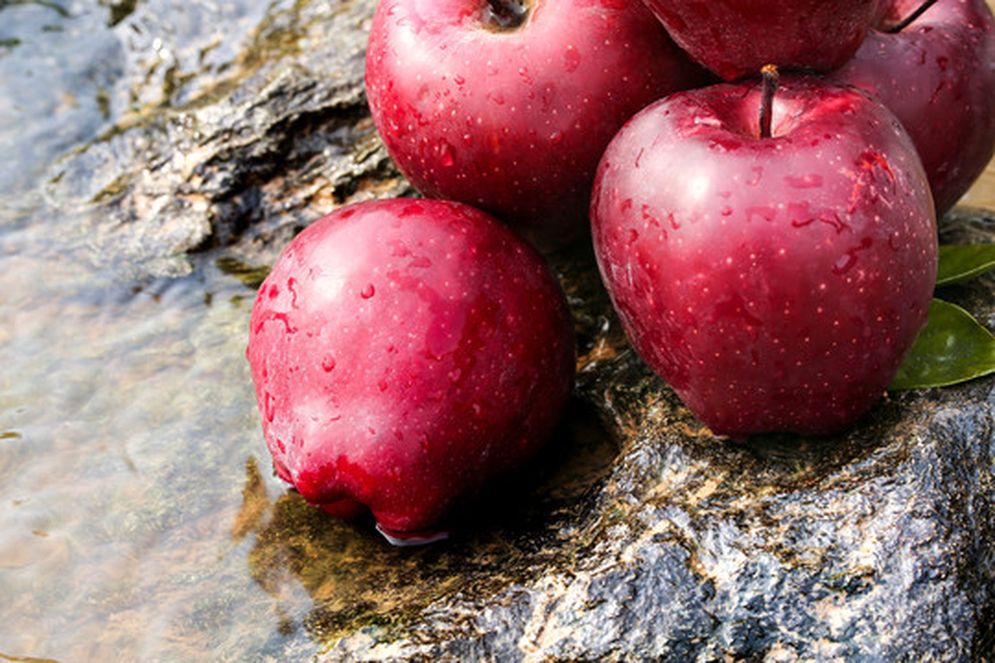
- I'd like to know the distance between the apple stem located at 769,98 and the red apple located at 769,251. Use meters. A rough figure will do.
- 0.03 meters
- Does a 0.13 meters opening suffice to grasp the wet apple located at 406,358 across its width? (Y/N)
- Y
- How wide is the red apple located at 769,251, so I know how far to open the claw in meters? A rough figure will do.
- 0.08 meters
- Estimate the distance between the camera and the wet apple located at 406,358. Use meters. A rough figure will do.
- 0.35 meters
